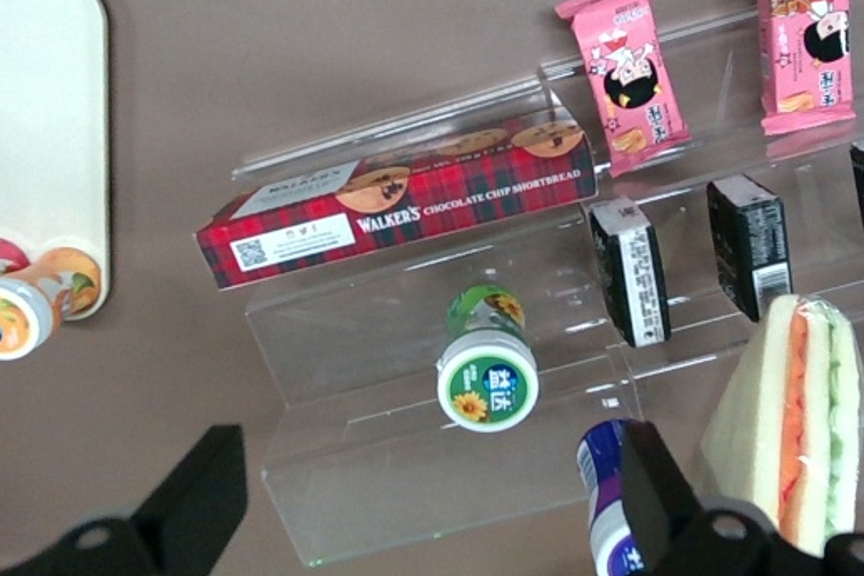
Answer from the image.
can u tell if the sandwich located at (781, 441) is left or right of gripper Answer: Right.
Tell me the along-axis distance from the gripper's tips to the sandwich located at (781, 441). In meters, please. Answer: 0.149 m.
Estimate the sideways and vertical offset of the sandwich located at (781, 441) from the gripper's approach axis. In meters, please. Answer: Right 0.156 m and down 0.080 m.
